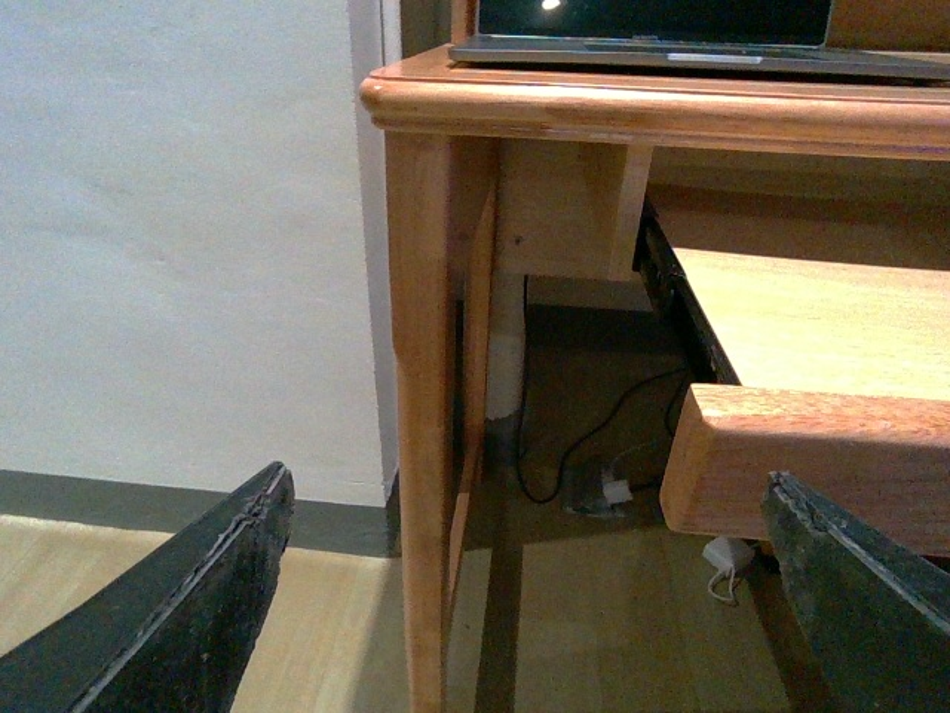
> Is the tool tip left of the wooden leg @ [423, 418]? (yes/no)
No
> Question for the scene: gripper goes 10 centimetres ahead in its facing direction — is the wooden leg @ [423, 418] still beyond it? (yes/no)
Yes
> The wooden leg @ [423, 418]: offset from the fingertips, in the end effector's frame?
4.4 centimetres to the left, 17.2 centimetres down, 26.6 centimetres forward
